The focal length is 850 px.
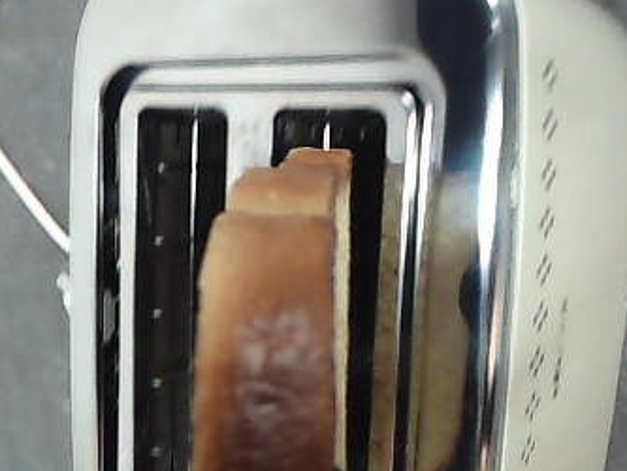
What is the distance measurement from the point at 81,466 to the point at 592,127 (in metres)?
0.21

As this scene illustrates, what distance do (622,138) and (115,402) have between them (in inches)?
8.06

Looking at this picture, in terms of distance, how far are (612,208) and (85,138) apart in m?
0.19

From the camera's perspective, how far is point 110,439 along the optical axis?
0.974 ft

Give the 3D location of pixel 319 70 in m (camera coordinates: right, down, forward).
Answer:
(0.001, -0.045, 0.239)

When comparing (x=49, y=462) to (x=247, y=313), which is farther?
(x=49, y=462)

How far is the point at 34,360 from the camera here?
558 mm

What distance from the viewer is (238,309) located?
95 millimetres

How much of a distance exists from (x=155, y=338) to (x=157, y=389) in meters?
0.02

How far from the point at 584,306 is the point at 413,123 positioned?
0.10 meters

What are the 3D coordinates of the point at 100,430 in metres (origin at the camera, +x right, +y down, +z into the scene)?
(-0.075, 0.069, 0.294)

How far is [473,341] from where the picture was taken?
0.22 metres

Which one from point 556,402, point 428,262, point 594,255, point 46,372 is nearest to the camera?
point 428,262

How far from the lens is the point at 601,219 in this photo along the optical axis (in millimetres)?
301

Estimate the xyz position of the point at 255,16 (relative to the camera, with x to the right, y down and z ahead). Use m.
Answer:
(-0.017, -0.062, 0.247)

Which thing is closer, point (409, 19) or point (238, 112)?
point (409, 19)

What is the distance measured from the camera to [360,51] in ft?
0.76

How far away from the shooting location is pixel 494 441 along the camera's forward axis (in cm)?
22.7

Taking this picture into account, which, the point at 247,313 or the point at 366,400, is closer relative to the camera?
the point at 247,313

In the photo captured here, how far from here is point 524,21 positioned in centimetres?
22.4

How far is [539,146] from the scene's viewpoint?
0.24 m

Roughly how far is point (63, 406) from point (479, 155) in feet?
1.36

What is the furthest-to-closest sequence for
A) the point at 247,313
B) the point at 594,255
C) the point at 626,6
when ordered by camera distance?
the point at 626,6 → the point at 594,255 → the point at 247,313
